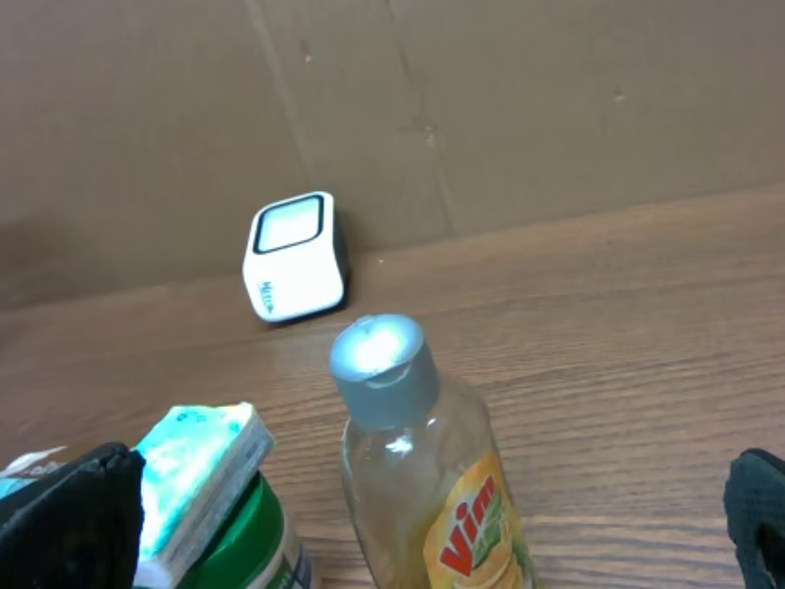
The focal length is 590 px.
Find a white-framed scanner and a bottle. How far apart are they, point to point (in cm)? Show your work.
White-framed scanner: pixel (297, 248), depth ~ 55.5 cm
Bottle: pixel (425, 486), depth ~ 18.6 cm
Difference across the image ~ 15.9 cm
Depth difference = 55.5 - 18.6 = 36.9 cm
Total distance = sqrt(difference across the image**2 + depth difference**2) = sqrt(15.9**2 + 36.9**2) = 40.2 cm
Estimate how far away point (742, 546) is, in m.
0.090
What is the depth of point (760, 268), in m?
0.447
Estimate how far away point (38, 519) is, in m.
0.071
